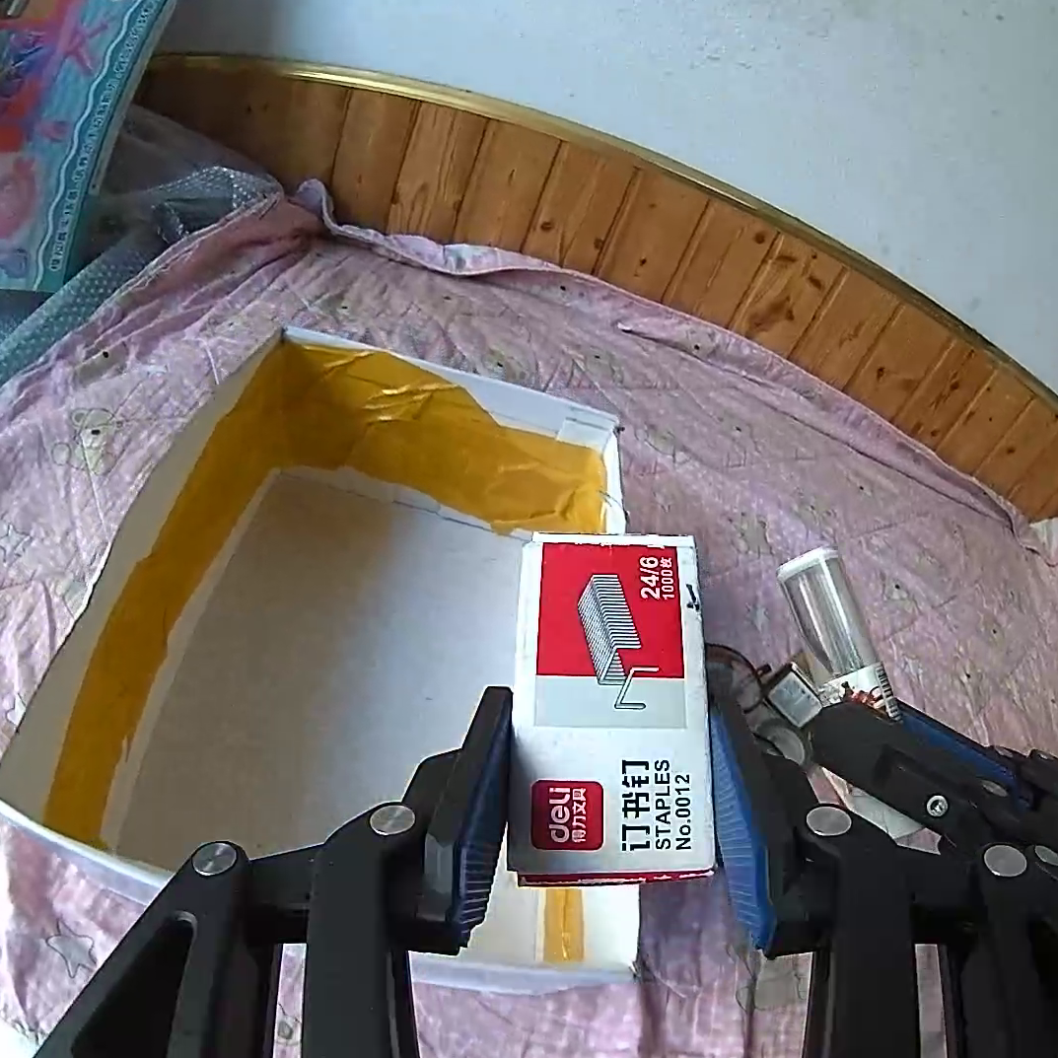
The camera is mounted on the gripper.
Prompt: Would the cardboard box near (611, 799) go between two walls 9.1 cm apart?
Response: yes

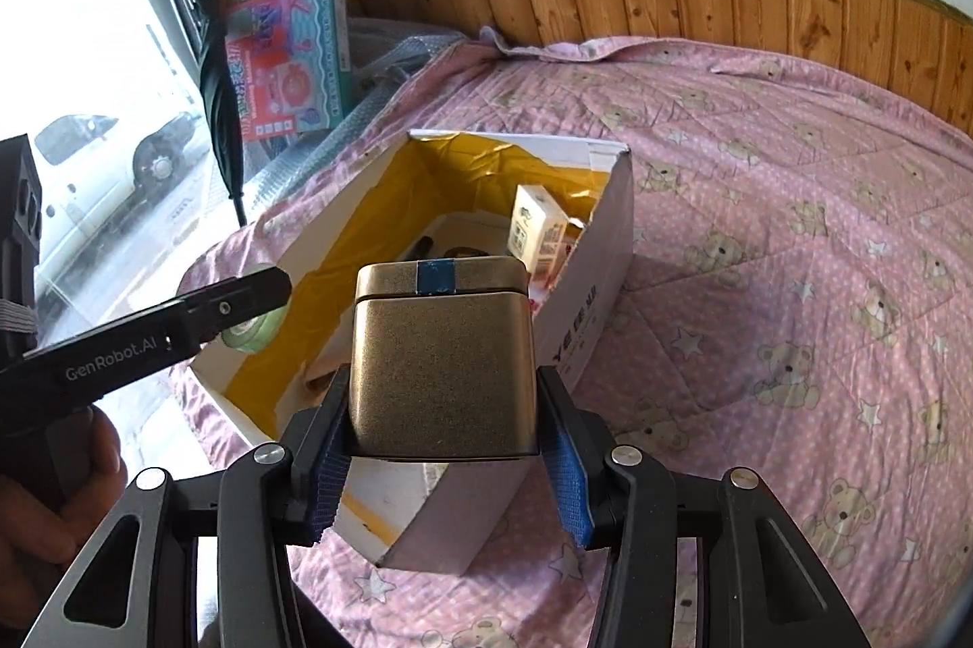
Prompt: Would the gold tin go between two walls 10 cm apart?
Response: yes

